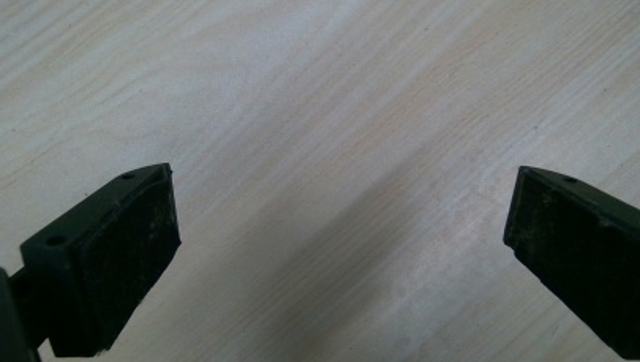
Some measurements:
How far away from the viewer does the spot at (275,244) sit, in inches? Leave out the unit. 5.3
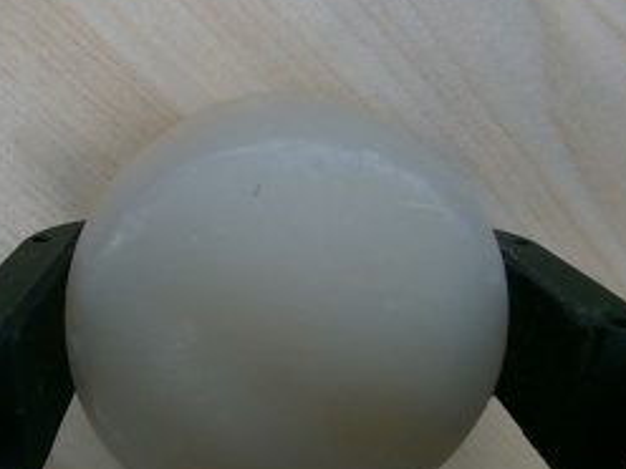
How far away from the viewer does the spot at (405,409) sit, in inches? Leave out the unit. 3.1
